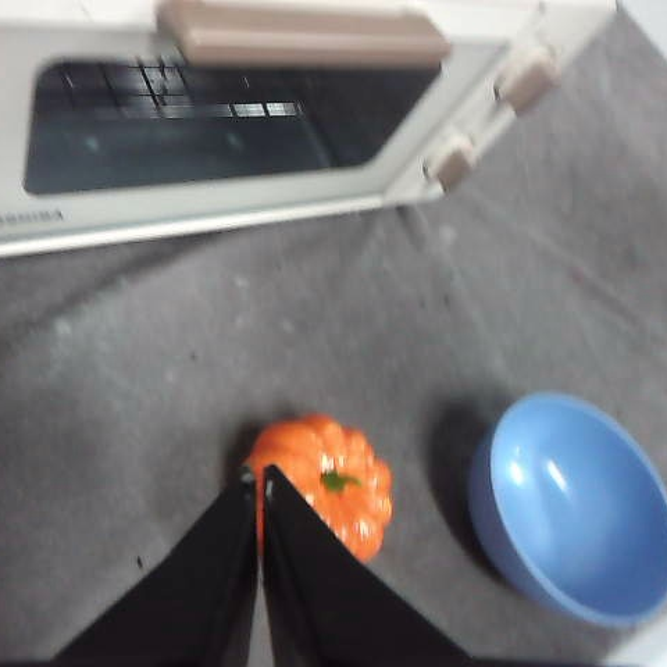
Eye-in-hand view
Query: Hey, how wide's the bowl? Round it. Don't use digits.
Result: Fourteen centimetres.
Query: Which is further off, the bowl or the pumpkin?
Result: The bowl.
